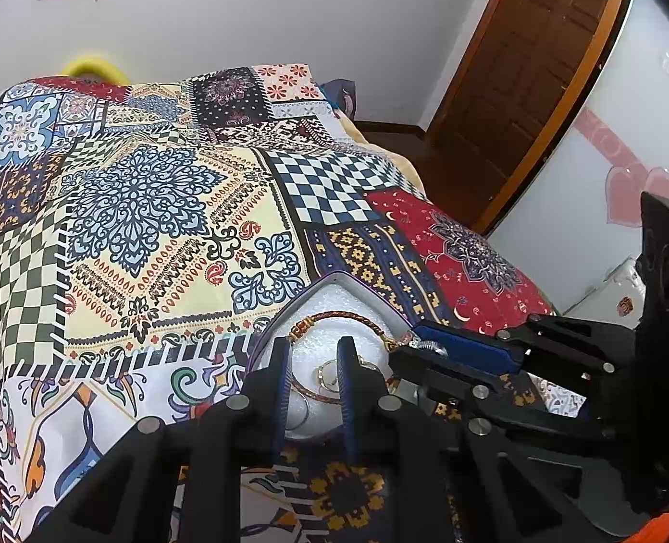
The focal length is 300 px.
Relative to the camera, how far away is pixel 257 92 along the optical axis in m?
0.49

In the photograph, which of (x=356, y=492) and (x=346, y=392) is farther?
(x=356, y=492)

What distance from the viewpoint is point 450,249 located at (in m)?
0.26

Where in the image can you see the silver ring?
(426,344)

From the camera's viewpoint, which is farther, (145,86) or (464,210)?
(464,210)

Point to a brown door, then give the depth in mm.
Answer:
(522, 74), 1162 mm

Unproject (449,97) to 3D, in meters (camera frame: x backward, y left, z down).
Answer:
(-1.662, -0.805, -1.184)

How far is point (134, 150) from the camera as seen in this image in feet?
0.68

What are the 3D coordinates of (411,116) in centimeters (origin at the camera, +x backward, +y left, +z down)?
(-187.0, -56.8, -111.1)

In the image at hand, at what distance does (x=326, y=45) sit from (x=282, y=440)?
156.8cm

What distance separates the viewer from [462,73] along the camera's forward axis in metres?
1.50

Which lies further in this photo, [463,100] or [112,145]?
[463,100]

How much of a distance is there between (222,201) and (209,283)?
0.07 m

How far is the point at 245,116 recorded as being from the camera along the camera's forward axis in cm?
47.3

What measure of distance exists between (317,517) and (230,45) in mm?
1411

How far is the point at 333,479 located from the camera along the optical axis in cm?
12.9

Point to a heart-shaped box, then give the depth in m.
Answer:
[340,283], 0.170 m

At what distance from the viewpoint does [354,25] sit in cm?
108.8

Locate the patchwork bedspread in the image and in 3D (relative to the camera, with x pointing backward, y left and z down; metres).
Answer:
(171,231), at (-0.174, 0.108, -0.027)

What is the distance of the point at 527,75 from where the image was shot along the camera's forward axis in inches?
44.89

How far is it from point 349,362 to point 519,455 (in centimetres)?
6.6

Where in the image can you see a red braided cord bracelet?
(330,315)
